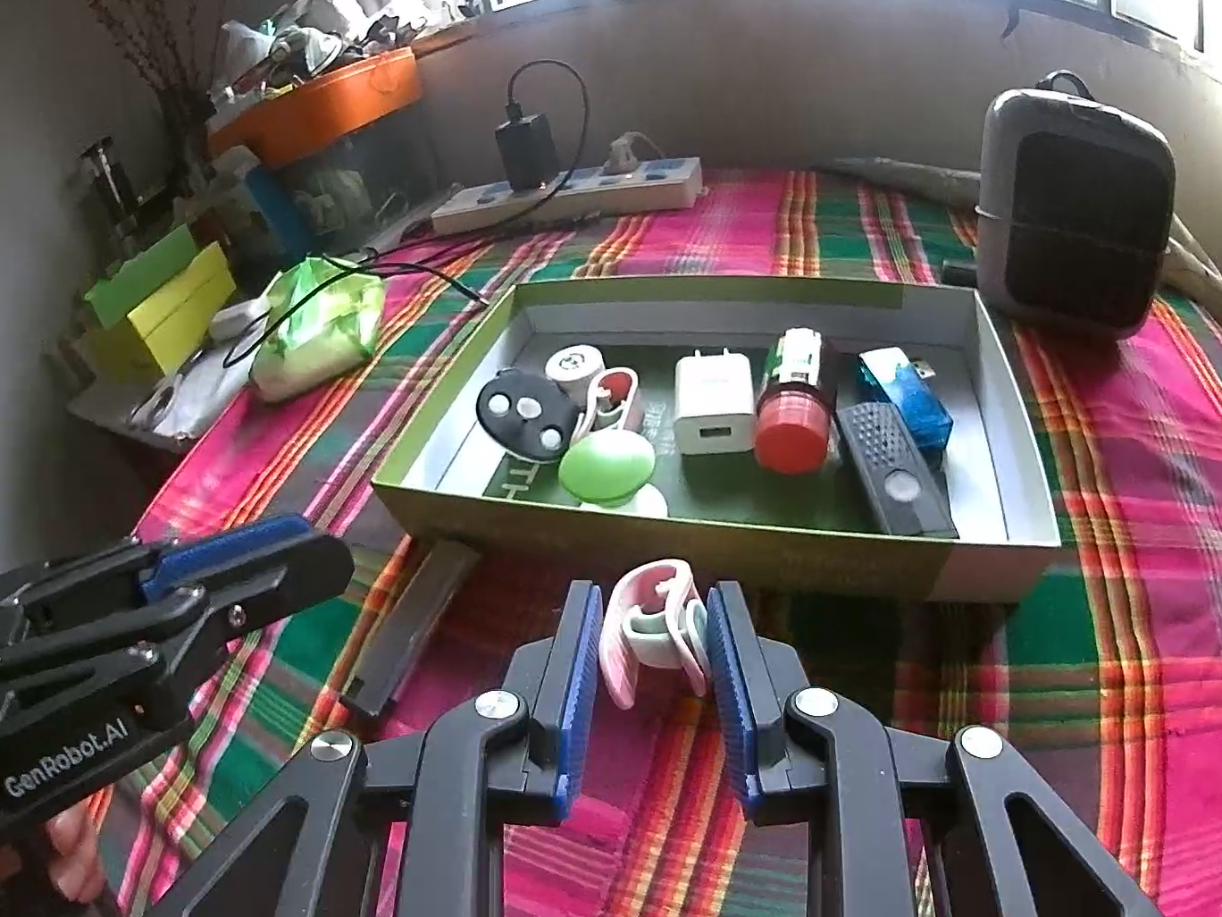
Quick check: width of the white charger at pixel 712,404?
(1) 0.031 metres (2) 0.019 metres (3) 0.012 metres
1
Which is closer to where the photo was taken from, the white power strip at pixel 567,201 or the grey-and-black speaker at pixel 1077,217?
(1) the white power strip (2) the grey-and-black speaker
2
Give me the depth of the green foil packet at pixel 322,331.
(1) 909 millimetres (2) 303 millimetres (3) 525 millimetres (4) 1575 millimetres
2
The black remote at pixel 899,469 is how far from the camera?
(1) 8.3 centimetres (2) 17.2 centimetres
2
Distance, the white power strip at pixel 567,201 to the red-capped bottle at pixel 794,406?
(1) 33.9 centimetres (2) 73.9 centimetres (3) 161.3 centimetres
1
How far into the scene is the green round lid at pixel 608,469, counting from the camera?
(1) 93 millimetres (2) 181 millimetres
2
